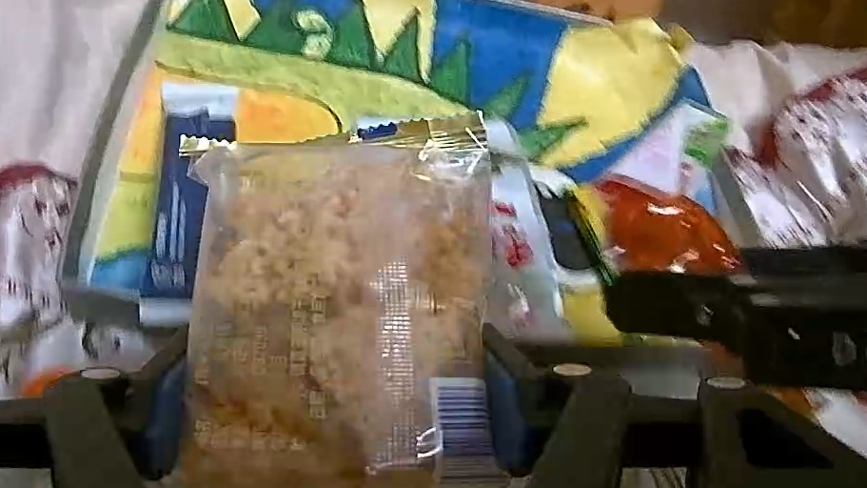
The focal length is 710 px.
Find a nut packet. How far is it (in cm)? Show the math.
Location: (344, 254)
Edges: (191, 319), (482, 316)
Apparent size = √((482 - 191)² + (319 - 316)²) = 291 px
True size ≈ 5.9 cm
Depth = focal length · true size / apparent size = 710 · 5.9 / 291 = 14.4 cm
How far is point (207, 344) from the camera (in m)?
0.135
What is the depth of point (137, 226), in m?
0.336
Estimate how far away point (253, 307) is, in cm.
14.0
